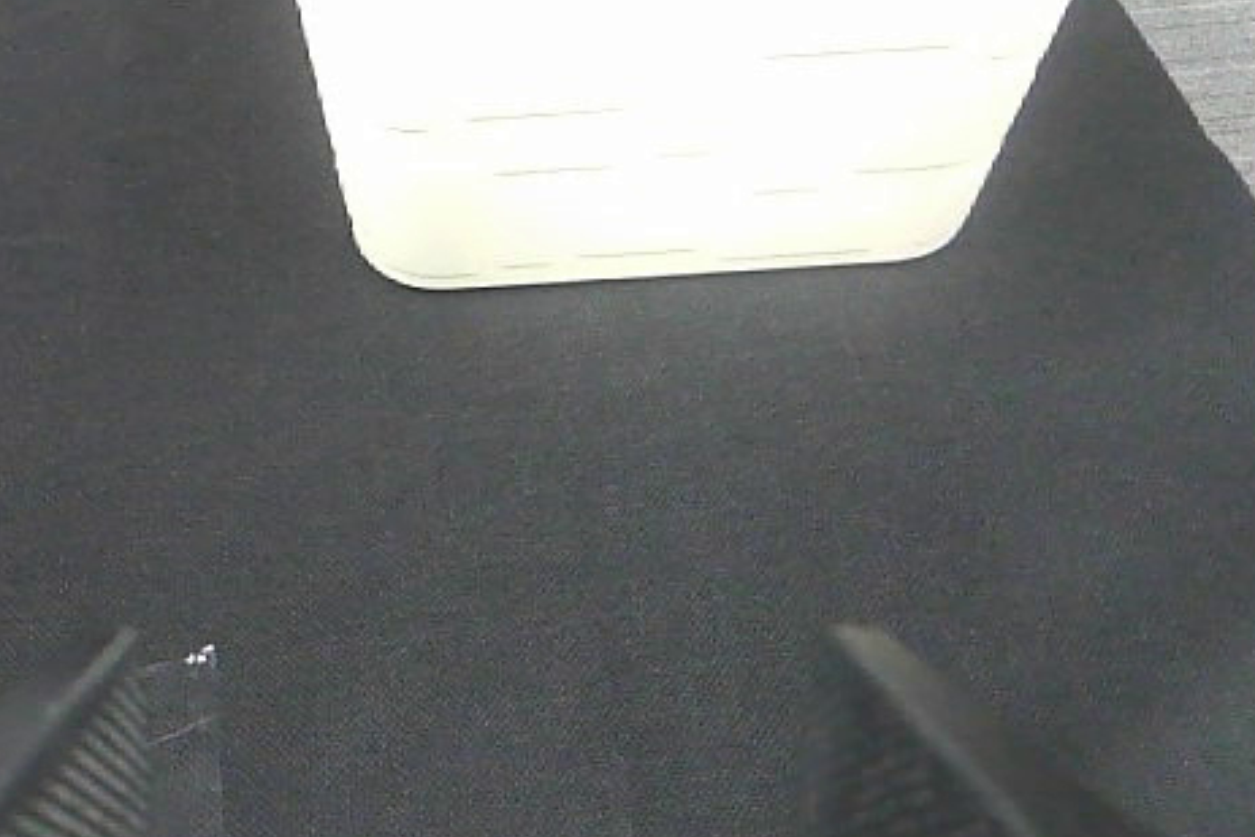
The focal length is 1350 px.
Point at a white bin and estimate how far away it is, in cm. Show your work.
Location: (638, 23)
Edge pixels: (304, 29), (1053, 29)
Size in the image = 1053 - 304 = 749 px
True size ~ 20.6 cm
Distance = focal length * true size / size in the image = 1350 * 20.6 / 749 = 37.1 cm
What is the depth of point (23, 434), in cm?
42.5
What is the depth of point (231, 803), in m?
0.352
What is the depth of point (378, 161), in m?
0.415
